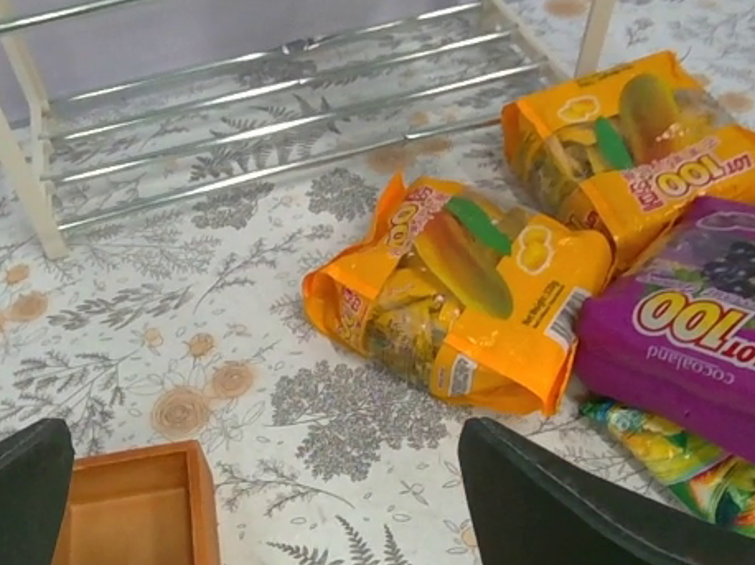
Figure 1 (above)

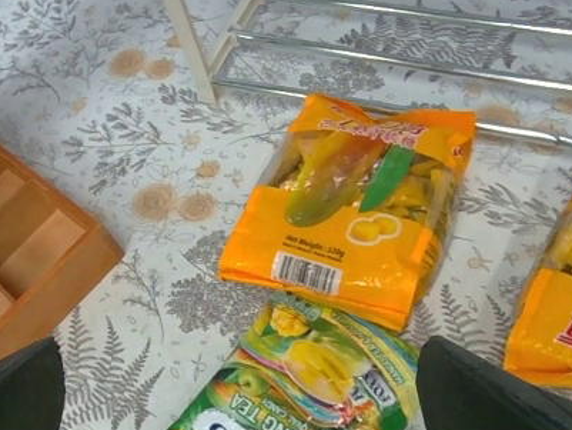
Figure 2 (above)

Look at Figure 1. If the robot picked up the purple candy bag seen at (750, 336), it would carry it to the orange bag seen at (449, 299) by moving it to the left in the frame.
